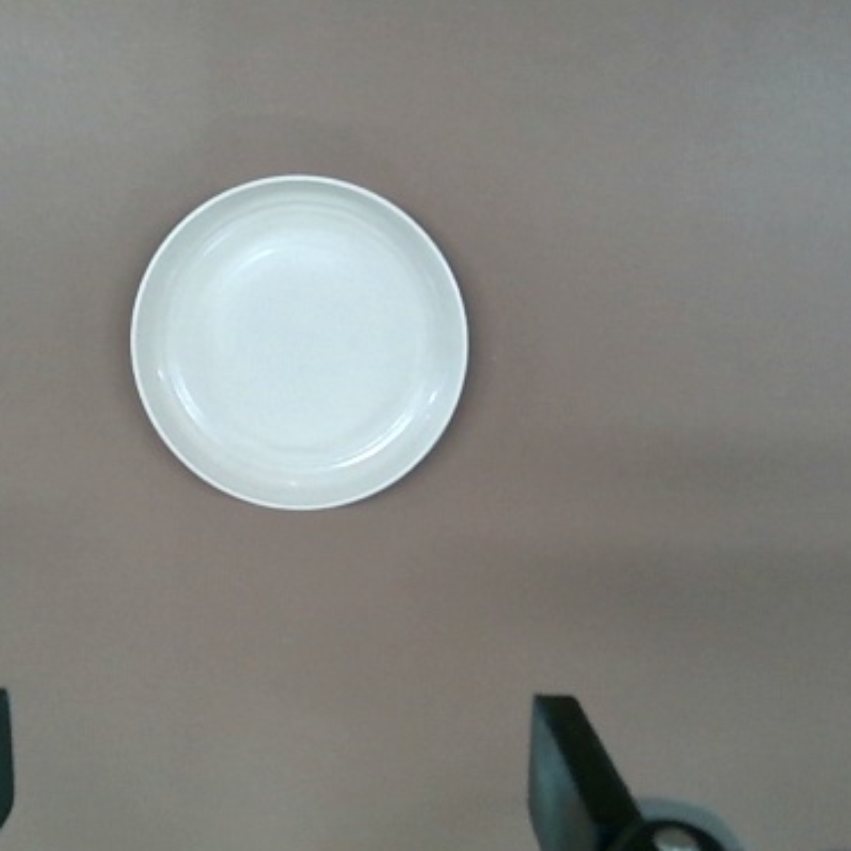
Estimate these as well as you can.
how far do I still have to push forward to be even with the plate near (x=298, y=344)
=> About 38.6 centimeters.
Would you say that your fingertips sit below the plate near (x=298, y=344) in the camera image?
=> Yes.
